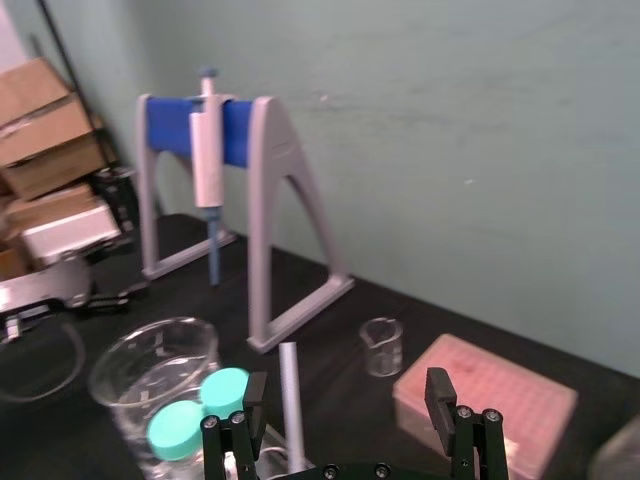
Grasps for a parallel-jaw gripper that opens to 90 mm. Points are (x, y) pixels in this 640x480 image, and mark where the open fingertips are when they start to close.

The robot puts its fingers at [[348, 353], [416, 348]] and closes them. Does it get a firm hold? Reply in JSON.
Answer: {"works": true}

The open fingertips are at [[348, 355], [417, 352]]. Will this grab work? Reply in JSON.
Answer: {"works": true}

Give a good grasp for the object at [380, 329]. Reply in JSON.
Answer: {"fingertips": [[353, 353], [411, 351]]}

